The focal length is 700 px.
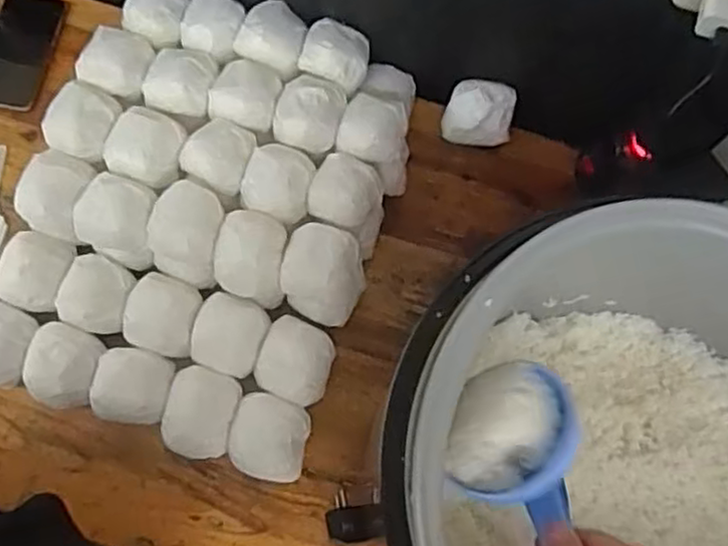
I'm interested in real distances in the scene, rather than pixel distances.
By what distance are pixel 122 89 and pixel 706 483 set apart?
0.682 metres

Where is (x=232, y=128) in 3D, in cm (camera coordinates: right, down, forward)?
(-14.0, -15.4, 75.3)

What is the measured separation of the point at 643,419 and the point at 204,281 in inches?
17.84

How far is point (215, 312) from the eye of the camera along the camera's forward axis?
0.737 meters

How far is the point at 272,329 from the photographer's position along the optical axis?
0.731 meters

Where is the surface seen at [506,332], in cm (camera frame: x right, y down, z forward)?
(12.3, 5.2, 60.9)

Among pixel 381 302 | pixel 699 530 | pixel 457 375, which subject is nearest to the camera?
pixel 457 375

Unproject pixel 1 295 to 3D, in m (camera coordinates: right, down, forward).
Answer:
(-0.372, 0.023, 0.723)

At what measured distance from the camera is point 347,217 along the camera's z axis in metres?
0.733

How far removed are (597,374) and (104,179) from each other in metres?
0.516

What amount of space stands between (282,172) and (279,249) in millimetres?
82

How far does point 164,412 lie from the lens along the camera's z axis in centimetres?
69.8

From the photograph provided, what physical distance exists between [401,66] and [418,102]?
48 mm

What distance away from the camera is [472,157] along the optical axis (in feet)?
2.745

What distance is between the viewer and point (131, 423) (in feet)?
2.353

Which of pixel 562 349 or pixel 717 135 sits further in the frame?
pixel 717 135

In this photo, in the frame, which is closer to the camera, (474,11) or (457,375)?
(457,375)

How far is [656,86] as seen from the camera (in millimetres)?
723

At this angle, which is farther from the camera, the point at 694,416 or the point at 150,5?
the point at 150,5

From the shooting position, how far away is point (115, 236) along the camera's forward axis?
2.364ft

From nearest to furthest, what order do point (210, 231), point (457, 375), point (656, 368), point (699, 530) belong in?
point (457, 375)
point (699, 530)
point (656, 368)
point (210, 231)

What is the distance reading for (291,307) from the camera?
0.766m

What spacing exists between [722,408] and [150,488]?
21.16 inches
